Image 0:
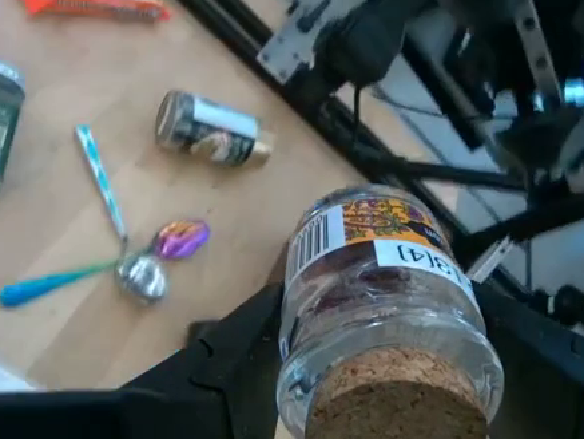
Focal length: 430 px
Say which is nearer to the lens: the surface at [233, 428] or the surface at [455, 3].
the surface at [233, 428]
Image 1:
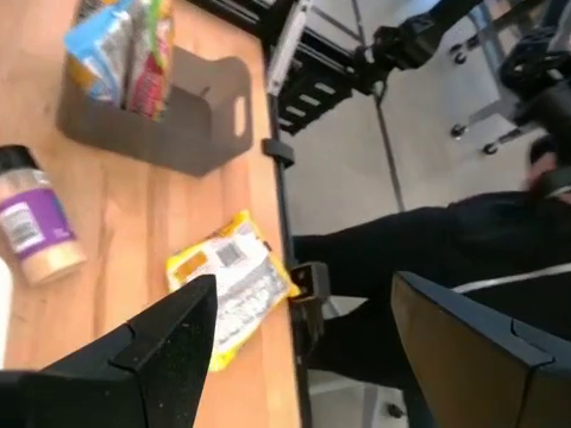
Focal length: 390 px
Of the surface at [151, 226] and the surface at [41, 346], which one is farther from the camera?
the surface at [151, 226]
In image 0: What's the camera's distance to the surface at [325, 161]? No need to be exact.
0.61 metres
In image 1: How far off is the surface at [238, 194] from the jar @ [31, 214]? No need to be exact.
0.25 metres
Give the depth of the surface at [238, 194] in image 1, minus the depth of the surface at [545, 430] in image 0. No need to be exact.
0.43 metres
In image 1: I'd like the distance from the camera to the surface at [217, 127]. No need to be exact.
0.49 metres
